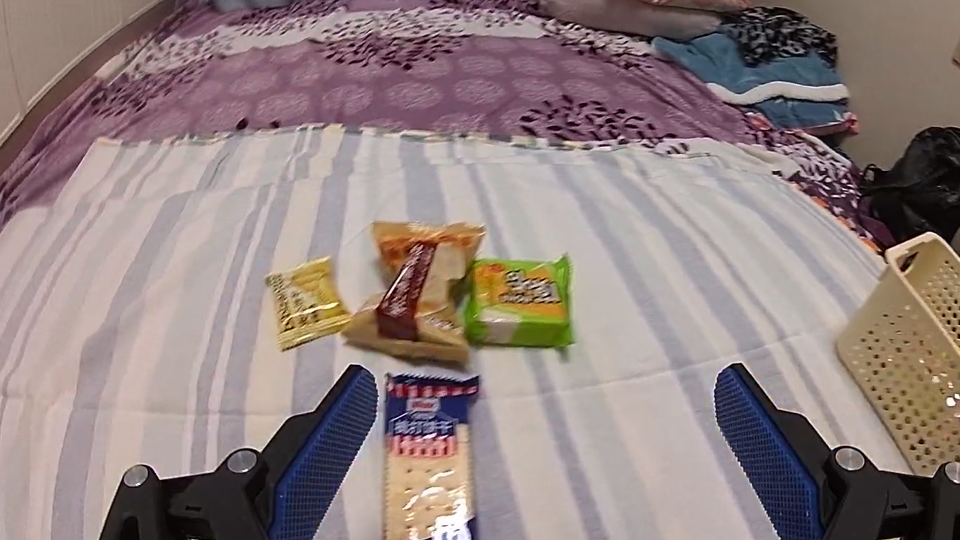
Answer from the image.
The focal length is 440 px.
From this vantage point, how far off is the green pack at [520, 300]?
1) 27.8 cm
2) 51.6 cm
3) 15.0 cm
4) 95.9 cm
1)
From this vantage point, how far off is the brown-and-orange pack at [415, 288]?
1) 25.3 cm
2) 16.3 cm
1)
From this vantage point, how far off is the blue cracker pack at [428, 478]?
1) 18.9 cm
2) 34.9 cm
1)
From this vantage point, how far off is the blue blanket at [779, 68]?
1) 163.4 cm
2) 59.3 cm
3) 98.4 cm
3)
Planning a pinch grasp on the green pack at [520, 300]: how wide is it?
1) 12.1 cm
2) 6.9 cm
2)
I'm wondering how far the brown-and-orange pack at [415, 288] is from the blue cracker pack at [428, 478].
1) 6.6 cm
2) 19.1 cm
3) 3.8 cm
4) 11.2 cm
4)
